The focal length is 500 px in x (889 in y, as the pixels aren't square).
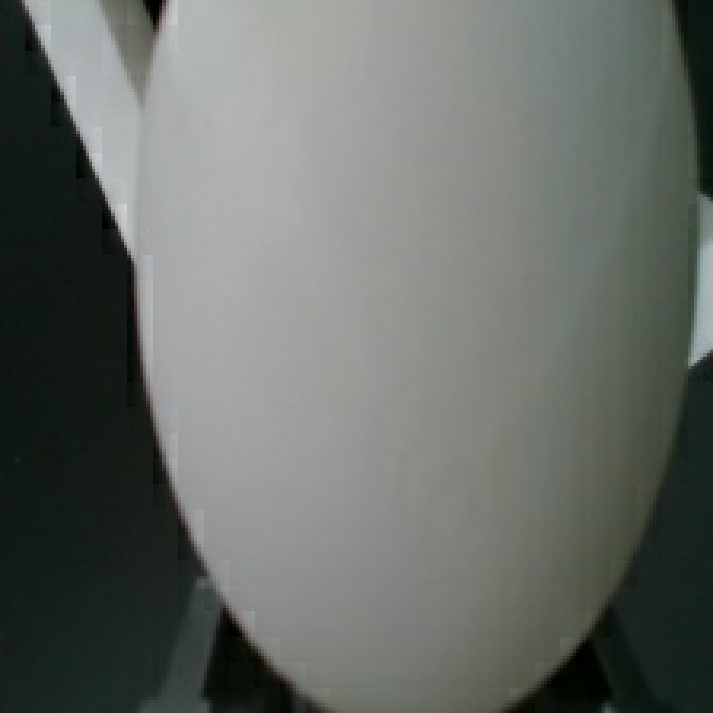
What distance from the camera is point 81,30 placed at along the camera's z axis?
5.97 inches

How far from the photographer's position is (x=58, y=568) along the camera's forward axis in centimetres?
23.0

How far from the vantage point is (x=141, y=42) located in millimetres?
164

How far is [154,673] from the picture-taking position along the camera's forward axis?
240 millimetres

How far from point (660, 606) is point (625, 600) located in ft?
0.051

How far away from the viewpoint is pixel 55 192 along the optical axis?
19.4 centimetres

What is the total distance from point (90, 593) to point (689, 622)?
0.269 meters

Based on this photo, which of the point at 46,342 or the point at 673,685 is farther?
the point at 673,685

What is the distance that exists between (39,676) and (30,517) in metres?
0.051

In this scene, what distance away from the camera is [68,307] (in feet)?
0.669

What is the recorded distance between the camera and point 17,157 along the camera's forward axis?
0.631ft

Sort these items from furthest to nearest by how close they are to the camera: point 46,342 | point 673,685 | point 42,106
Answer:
point 673,685
point 46,342
point 42,106

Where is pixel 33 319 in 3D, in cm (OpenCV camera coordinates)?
(-13.4, -0.7, 20.6)

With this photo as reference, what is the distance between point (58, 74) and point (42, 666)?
0.171m

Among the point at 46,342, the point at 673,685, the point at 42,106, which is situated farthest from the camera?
the point at 673,685

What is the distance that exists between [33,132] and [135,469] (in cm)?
8.4

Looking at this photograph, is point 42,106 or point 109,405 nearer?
point 42,106

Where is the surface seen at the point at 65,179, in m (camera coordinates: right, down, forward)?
(-0.113, -0.037, 0.193)

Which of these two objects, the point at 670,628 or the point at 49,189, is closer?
the point at 49,189

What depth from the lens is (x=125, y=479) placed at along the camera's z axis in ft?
0.719

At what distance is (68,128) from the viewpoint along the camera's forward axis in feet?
0.620

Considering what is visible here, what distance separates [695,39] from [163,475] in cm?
22.5

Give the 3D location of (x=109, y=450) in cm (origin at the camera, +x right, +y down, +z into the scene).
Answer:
(-10.8, 2.4, 21.7)
